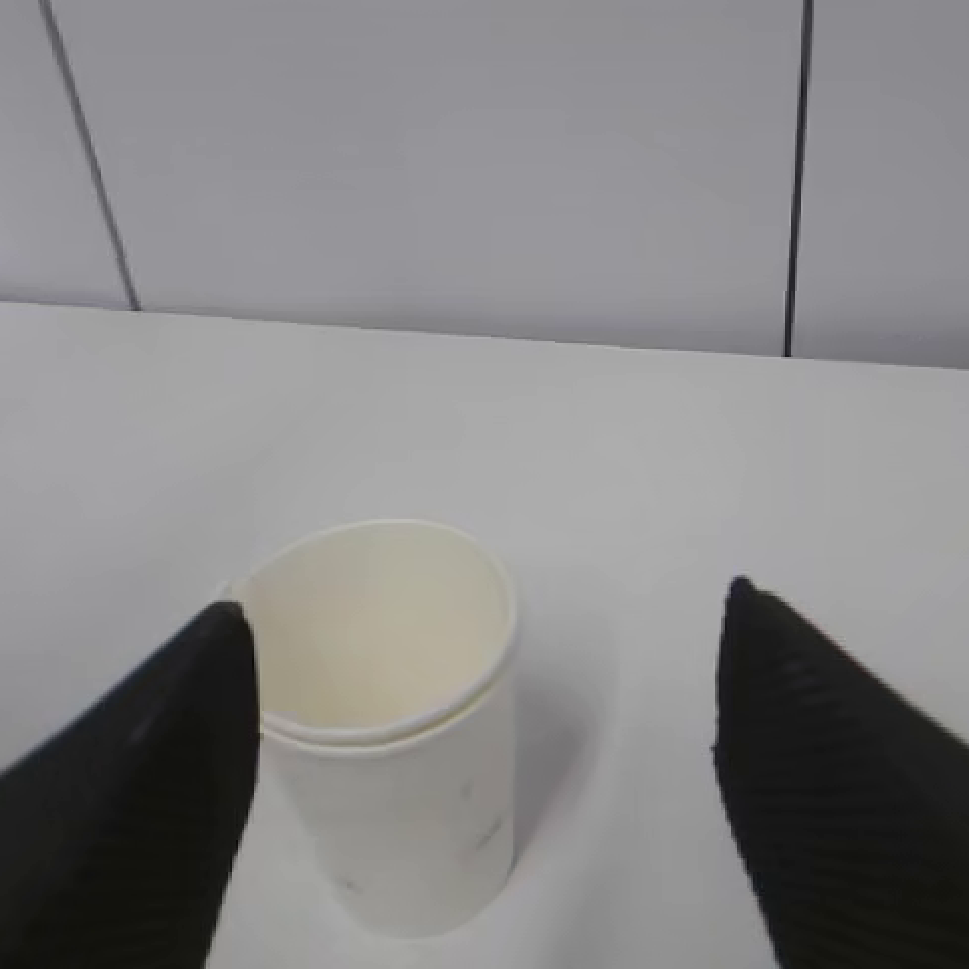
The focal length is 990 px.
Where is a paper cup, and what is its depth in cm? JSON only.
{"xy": [384, 620], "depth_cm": 26.5}
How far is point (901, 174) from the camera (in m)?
0.448
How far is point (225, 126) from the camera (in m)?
0.548
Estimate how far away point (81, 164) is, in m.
0.597
